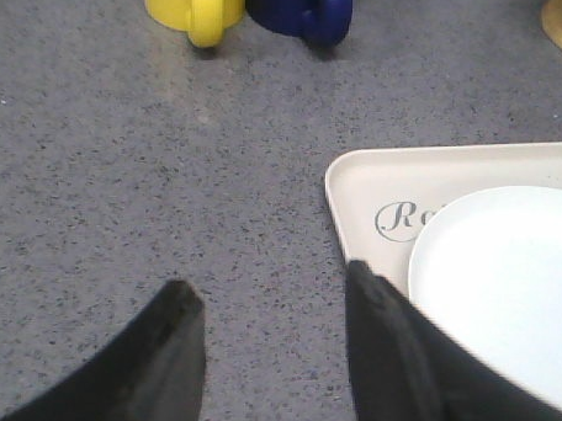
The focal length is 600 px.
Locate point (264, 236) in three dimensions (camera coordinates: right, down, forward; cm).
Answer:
(-1.0, 1.6, 35.6)

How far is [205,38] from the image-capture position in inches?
17.92

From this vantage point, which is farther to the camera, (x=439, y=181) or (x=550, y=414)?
(x=439, y=181)

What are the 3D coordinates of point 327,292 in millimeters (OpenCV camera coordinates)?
(25, 45, 335)

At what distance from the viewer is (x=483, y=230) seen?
1.210 feet

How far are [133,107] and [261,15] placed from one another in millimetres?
152

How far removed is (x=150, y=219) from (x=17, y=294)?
0.268ft

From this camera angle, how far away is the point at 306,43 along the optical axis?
501mm

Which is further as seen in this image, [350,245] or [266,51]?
[266,51]

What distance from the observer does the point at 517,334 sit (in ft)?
1.07

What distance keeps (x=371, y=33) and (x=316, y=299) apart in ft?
0.94

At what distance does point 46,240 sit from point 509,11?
0.47m

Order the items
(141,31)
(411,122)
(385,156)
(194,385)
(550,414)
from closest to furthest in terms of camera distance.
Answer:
1. (550,414)
2. (194,385)
3. (385,156)
4. (411,122)
5. (141,31)

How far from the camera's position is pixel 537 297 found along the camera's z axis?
343mm

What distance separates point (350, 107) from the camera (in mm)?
448

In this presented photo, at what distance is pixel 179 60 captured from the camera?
1.531ft

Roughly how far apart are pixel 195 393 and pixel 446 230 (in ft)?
0.89

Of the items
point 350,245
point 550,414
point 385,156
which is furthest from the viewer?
point 385,156

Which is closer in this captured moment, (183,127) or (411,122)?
(183,127)

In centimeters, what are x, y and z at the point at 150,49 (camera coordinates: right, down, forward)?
(-10.3, -12.8, 47.3)

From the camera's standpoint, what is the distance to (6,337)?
0.30 m

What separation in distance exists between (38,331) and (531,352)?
24.9 cm

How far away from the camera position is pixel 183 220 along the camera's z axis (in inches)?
14.12
